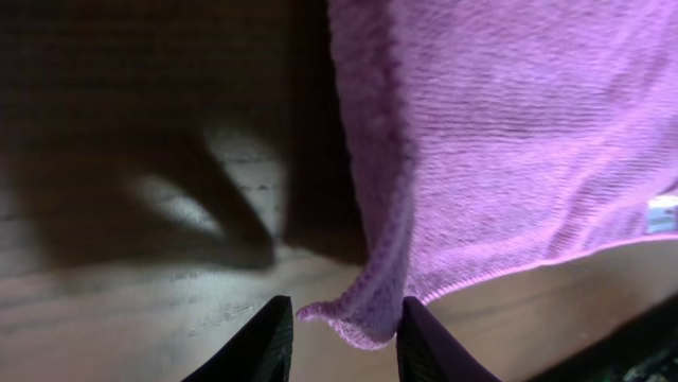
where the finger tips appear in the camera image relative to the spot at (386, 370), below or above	Above.
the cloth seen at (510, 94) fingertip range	0.081 m.
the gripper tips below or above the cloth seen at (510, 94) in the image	Below.
